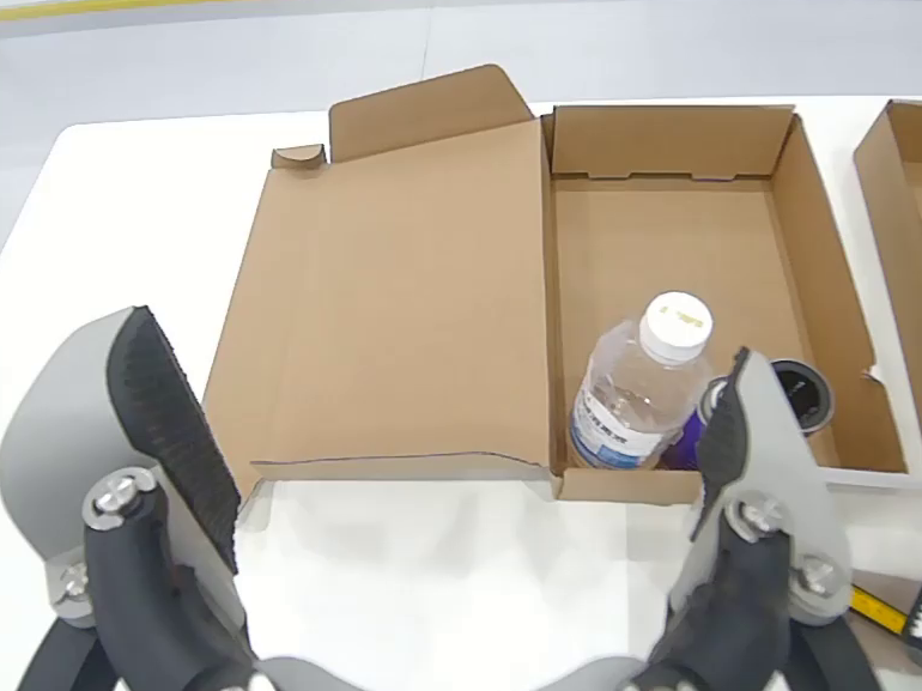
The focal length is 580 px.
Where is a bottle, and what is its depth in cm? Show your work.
Location: (645, 377)
Edge pixels: (594, 350), (691, 411)
Apparent size = √((691 - 594)² + (411 - 350)²) = 115 px
Real size ≈ 6.0 cm
Distance from the camera = focal length × real size / apparent size = 580 × 6.0 / 115 = 30.3 cm
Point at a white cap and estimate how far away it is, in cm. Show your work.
Location: (678, 325)
Edge pixels: (660, 361), (690, 295)
Apparent size = √((690 - 660)² + (361 - 295)²) = 72 px
Real size ≈ 3.4 cm
Distance from the camera = focal length × real size / apparent size = 580 × 3.4 / 72 = 27.4 cm
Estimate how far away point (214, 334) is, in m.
0.486
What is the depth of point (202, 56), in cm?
198.3
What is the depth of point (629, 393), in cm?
29.9
